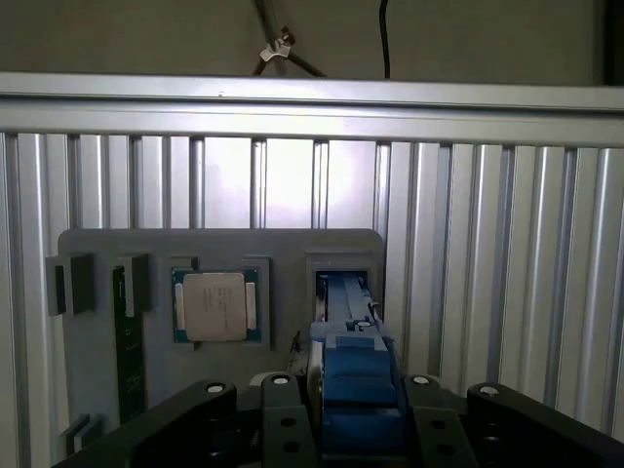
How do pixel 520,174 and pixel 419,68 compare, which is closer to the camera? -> Pixel 520,174
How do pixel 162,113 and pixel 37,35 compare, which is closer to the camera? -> Pixel 162,113
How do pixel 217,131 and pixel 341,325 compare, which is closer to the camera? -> Pixel 341,325
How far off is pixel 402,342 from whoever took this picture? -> Around 0.251 metres
